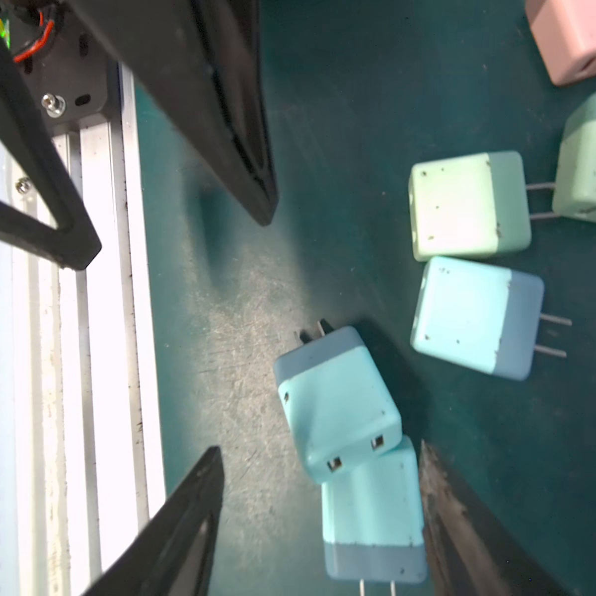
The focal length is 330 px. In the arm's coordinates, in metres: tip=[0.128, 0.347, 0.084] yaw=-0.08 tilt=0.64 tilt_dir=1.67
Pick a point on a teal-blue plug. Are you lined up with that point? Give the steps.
Teal-blue plug: at (342, 414)
Going straight down, the gripper lands at: (337, 445)
Gap right in the image ≈ 0.001 m
Gap up in the image ≈ 0.009 m
Image right, in the arm's axes = (cos(yaw), sin(yaw)) = (cos(-0.08), sin(-0.08)) = (0.997, -0.080)
Image up, in the arm's axes = (-sin(yaw), cos(yaw)) = (0.080, 0.997)
Move = gap right · image right + gap up · image up = 0.001 · (0.997, -0.080) + 0.009 · (0.080, 0.997) = (0.002, 0.009) m
Target = tip + move = (0.128, 0.347) + (0.002, 0.009) = (0.130, 0.356) m
Distance to move = √(0.002² + 0.009²) = 0.009 m
Lined up (within 0.02 m)? 0.009 < 0.02, so yes
